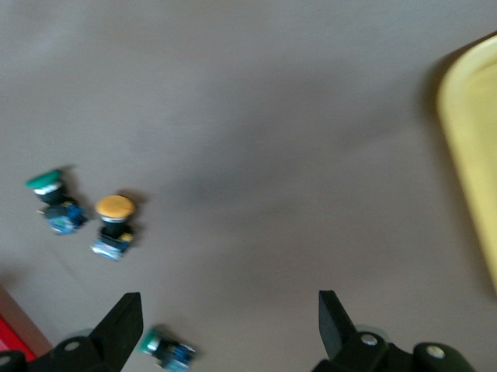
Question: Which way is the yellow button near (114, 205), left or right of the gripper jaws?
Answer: Left.

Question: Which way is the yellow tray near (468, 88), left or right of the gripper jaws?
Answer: Right.

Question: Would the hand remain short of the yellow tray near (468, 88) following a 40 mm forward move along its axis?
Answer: Yes.

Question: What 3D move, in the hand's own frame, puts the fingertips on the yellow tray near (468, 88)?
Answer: Right by 0.184 m; up by 0.129 m; forward by 0.085 m.

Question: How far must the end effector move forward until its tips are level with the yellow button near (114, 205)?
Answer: About 0.187 m.

